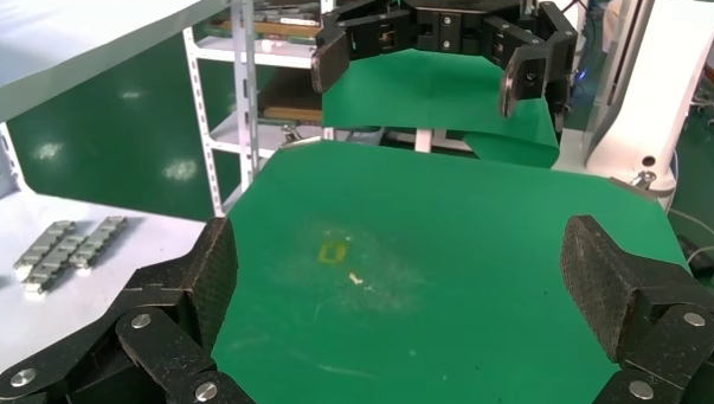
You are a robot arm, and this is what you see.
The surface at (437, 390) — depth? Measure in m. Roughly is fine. 0.49
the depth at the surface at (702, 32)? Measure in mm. 1708
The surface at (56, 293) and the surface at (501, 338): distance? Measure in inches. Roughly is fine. 23
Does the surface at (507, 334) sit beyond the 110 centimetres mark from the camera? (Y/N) N
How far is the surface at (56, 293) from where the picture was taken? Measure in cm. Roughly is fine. 71
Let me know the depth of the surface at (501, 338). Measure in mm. 544
